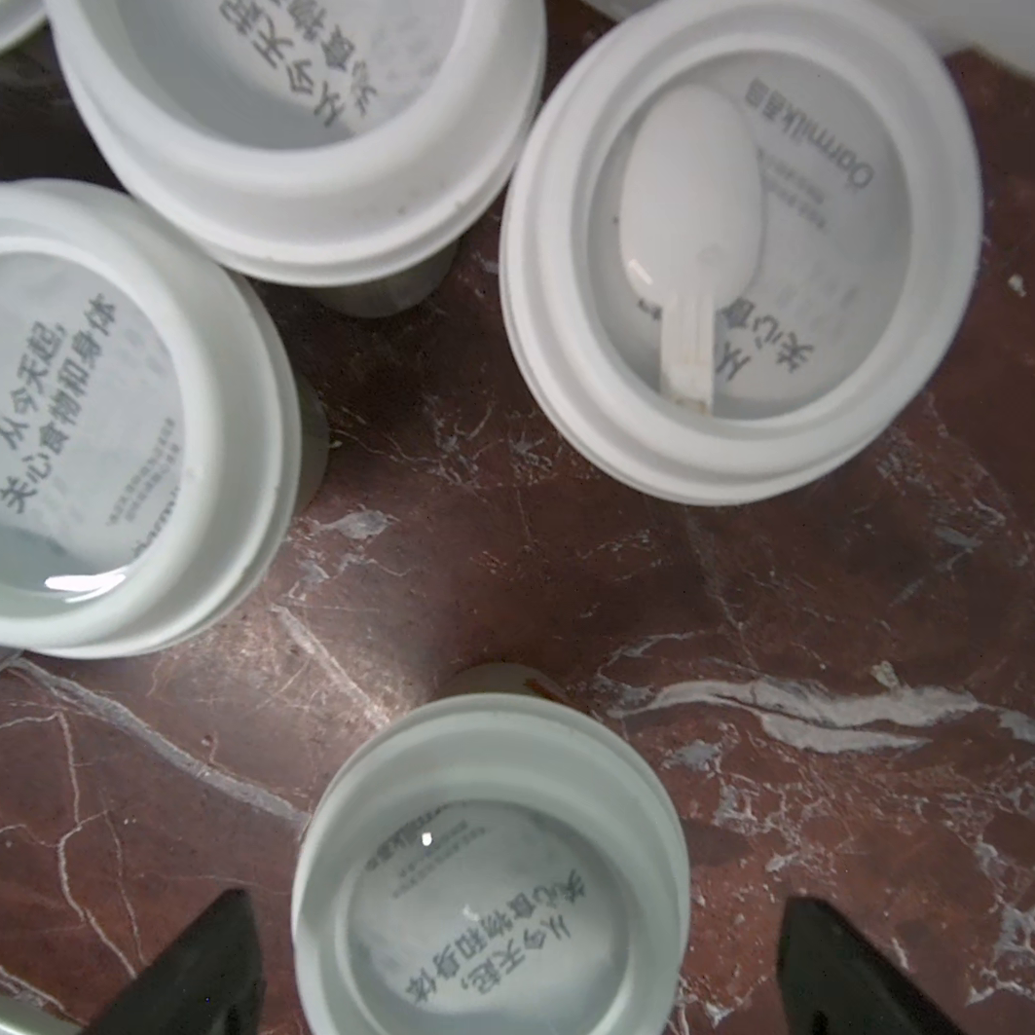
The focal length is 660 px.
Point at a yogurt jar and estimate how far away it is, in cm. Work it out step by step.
Location: (834, 335)
Edge pixels: (500, 244), (979, 244)
Apparent span = 979 - 500 = 479 px
Physical span ≈ 7.0 cm
Distance = focal length × physical span / apparent span = 660 × 7.0 / 479 = 9.6 cm
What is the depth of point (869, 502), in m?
0.18
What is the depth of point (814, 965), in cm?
8.7
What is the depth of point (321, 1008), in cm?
10.7
